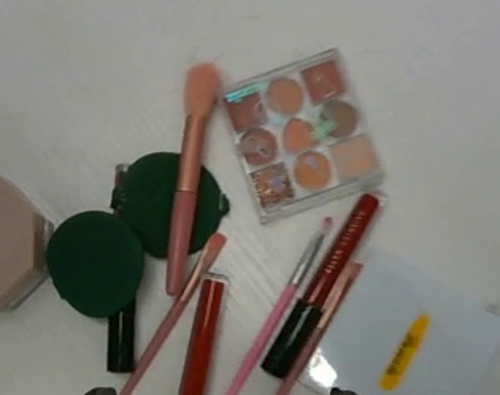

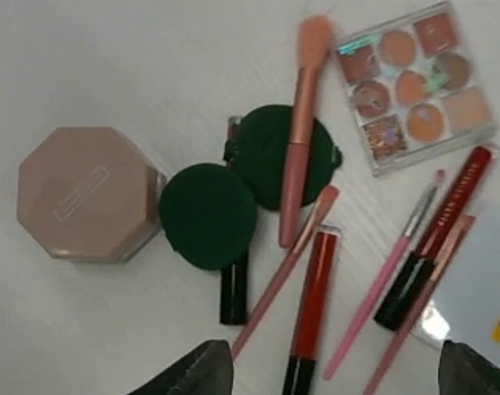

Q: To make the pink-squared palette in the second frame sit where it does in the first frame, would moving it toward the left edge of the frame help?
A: yes
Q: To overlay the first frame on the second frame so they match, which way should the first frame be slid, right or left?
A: right
